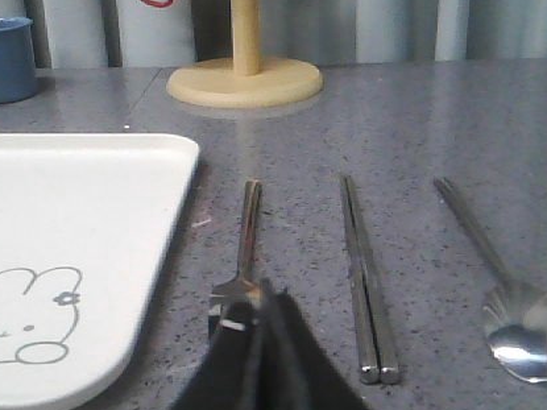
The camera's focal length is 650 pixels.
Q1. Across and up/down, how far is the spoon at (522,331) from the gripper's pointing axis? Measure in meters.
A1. 0.107 meters right and 0.084 meters down.

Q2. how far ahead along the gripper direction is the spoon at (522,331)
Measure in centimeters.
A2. ~13.0 centimeters.

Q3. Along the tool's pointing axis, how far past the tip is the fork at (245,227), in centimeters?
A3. ~22.6 centimeters.

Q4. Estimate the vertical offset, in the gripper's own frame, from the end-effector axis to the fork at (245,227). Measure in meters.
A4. 0.084 meters down.

